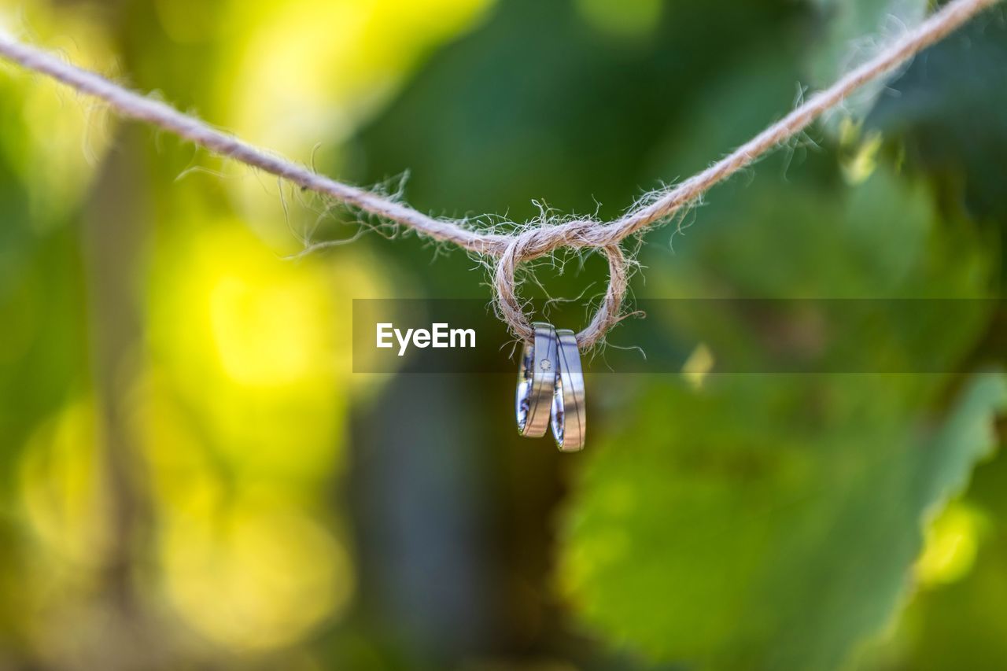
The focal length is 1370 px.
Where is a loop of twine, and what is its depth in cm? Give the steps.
Position in the image: (544, 247)
Opposite edges: (496, 269), (628, 287)
Span in pixels = √((628 - 496)² + (287 - 269)²) = 133 px
True span ≈ 2.3 cm
Distance from the camera = focal length · true span / span in pixels = 1370 · 2.3 / 133 = 23.7 cm
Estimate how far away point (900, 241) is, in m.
0.321
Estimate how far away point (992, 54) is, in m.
0.304
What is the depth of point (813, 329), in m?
0.349
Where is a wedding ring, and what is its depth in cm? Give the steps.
Position in the image: (568, 395)
Opposite edges: (567, 329), (570, 451)
Span in pixels = √((570 - 567)² + (451 - 329)²) = 122 px
True span ≈ 2.1 cm
Distance from the camera = focal length · true span / span in pixels = 1370 · 2.1 / 122 = 23.6 cm
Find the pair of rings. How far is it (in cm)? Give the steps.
Position in the image: (552, 388)
Opposite edges: (545, 322), (560, 449)
Span in pixels = √((560 - 545)² + (449 - 322)²) = 128 px
True span ≈ 2.2 cm
Distance from the camera = focal length · true span / span in pixels = 1370 · 2.2 / 128 = 23.5 cm
